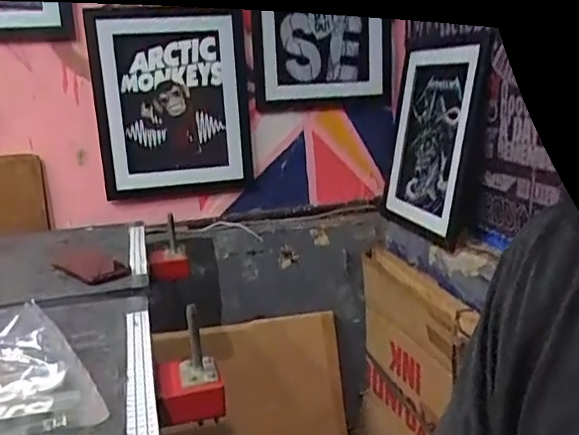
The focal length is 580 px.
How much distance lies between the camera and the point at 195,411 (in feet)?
2.115

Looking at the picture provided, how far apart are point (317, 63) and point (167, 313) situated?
85.4 cm

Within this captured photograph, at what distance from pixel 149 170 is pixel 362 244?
0.668 meters

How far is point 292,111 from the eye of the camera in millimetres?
1731

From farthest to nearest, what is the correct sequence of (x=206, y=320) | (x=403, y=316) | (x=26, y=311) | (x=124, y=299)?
(x=206, y=320) > (x=403, y=316) > (x=124, y=299) > (x=26, y=311)

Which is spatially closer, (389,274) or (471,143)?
(471,143)

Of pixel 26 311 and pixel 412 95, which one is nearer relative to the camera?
pixel 26 311

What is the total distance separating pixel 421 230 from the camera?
64.11 inches

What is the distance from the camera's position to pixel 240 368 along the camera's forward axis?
5.504 ft

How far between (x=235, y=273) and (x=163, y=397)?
108.0 centimetres

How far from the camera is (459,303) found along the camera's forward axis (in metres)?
1.296

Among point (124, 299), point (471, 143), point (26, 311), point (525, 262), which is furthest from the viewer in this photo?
point (471, 143)

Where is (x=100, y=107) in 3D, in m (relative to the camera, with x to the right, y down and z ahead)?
(-0.540, -0.314, 1.659)

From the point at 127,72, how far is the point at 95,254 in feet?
2.039

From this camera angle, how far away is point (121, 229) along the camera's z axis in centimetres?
135.6

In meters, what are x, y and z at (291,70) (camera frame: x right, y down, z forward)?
(0.005, -0.442, 1.747)

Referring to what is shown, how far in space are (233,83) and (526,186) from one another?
91.3cm

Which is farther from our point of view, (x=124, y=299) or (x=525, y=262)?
(x=124, y=299)

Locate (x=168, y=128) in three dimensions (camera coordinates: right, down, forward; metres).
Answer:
(-0.350, -0.257, 1.676)

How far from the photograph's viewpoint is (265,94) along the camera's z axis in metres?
1.792

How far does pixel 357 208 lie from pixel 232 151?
0.426 metres

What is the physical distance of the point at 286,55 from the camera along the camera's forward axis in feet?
5.658

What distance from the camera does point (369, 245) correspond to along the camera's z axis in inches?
68.01
